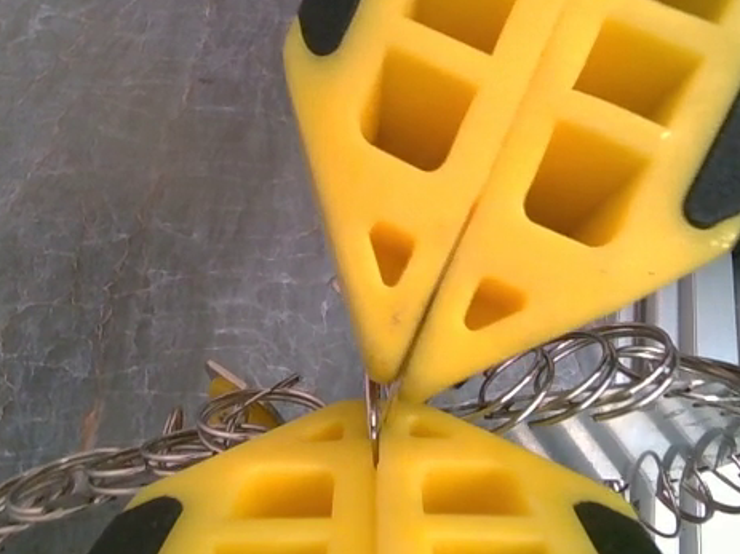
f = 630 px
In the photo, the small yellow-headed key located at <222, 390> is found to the left of the gripper.
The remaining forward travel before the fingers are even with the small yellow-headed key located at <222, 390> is 11 cm.
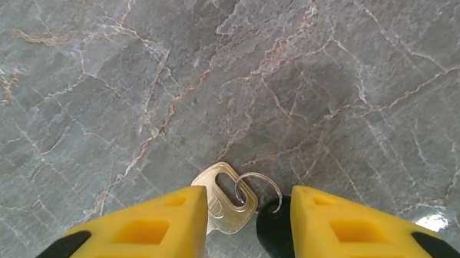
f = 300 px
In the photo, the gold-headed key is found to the left of the gripper.
